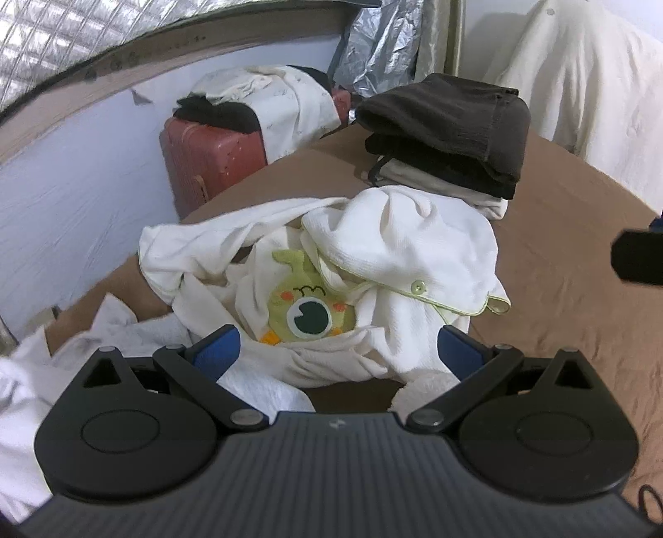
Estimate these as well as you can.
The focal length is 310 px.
Depth to the spot at (510,373), please.
Estimated at 7.8 centimeters.
How far into the scene is the spot at (437,221), counting from the camera?
The depth is 38.1 centimeters.
What's the straight distance from the spot at (367,346) over to the spot at (437,221)?
Around 18.2 centimeters, point to point.
What's the depth to the spot at (437,240)?
37.0 centimeters.
Please report the distance between the lens and the spot at (435,205).
39.9 centimeters or so.
Which has the larger depth value, the spot at (367,346) or the spot at (144,371)?
The spot at (367,346) is further away.
How far back from the lens is the spot at (262,365)?
29.7 centimeters from the camera.
Give an estimate of the distance between the spot at (437,240) and the spot at (262,365).
My estimate is 24.7 centimeters.
